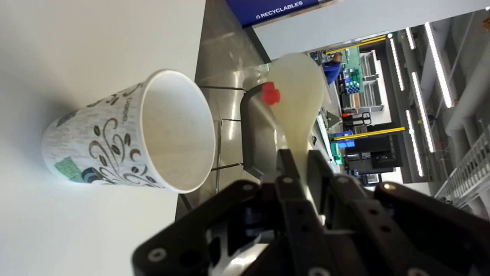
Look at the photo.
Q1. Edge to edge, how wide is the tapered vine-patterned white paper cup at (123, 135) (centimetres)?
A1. 7.0 cm.

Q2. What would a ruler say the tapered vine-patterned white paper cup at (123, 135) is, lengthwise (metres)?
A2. 0.126 m.

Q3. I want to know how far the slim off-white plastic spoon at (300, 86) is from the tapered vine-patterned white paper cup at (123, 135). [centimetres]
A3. 11.6 cm.

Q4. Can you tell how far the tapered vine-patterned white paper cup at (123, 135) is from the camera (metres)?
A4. 0.174 m.

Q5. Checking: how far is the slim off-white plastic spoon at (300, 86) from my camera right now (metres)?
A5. 0.182 m.

